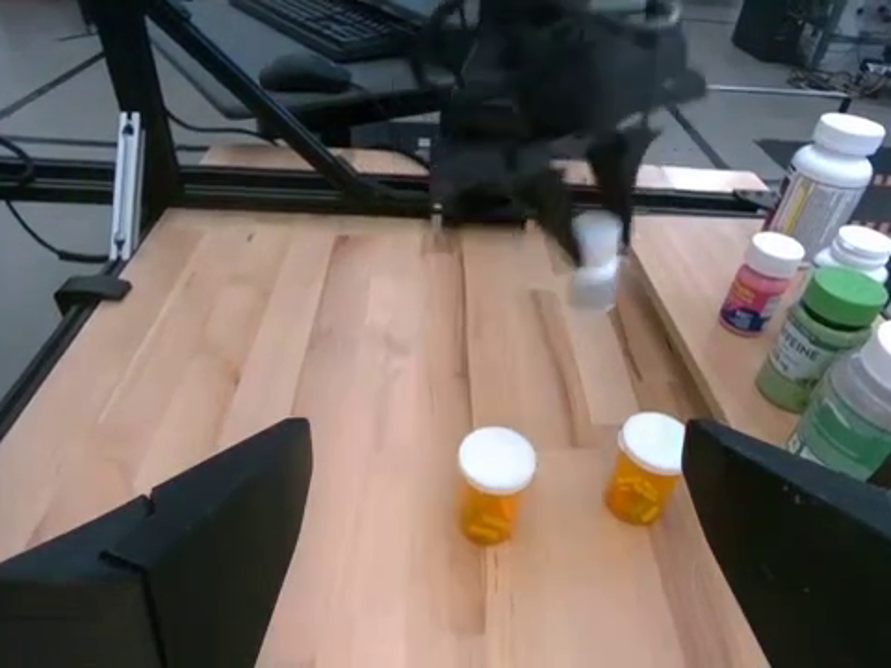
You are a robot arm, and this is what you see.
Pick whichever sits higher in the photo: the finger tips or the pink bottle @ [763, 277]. the pink bottle @ [763, 277]
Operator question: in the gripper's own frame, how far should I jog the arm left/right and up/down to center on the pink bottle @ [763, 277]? right by 232 millimetres / down by 63 millimetres
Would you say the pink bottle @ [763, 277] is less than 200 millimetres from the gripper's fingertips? no
